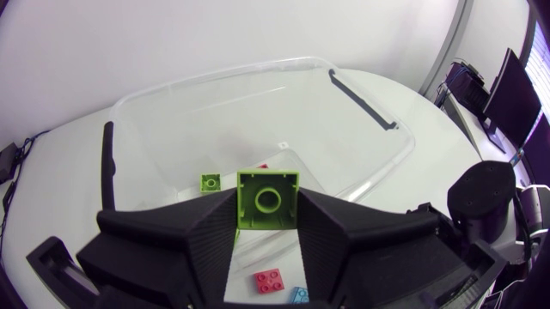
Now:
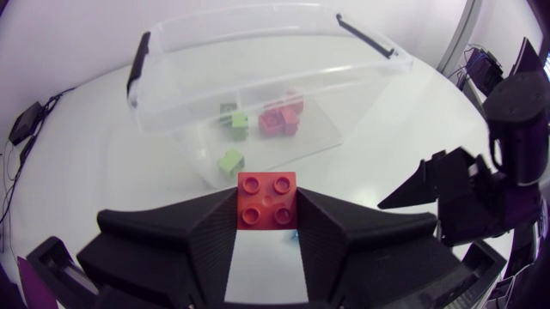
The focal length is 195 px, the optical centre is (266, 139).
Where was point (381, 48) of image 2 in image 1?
[381, 120]
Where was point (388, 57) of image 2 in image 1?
[388, 129]
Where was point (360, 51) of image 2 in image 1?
[355, 116]
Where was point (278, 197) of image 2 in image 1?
moved
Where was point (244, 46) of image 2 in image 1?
[225, 116]
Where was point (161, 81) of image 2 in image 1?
[138, 185]
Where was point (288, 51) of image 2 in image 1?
[274, 113]
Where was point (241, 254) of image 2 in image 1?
out of view
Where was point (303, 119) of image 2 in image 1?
hidden
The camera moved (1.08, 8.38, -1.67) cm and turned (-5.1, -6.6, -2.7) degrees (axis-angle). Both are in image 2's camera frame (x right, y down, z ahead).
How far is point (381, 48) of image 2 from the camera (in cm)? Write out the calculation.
Match in image 1: (381, 120)
Lens distortion: too large to triangulate
Depth ~ 20.6 cm
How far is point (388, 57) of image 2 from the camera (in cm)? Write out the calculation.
Match in image 1: (388, 129)
Lens distortion: too large to triangulate
Depth ~ 20.0 cm
